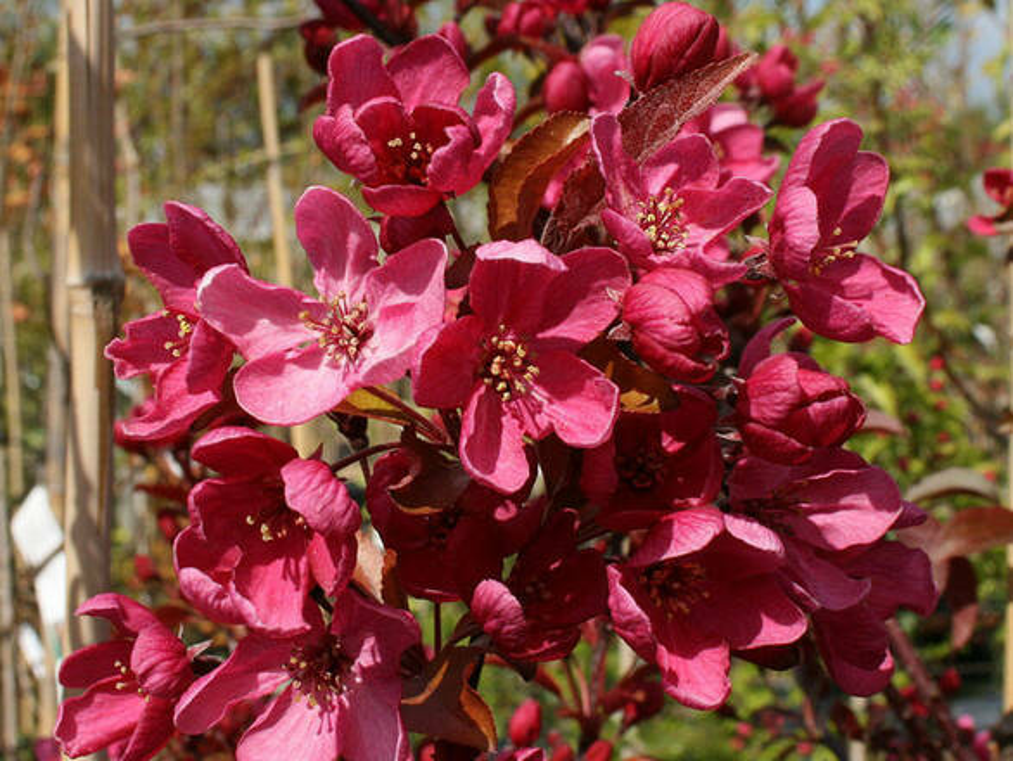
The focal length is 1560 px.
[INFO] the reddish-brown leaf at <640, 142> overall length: 2 inches
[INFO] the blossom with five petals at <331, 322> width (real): 2 inches
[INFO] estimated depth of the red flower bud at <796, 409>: 11 inches
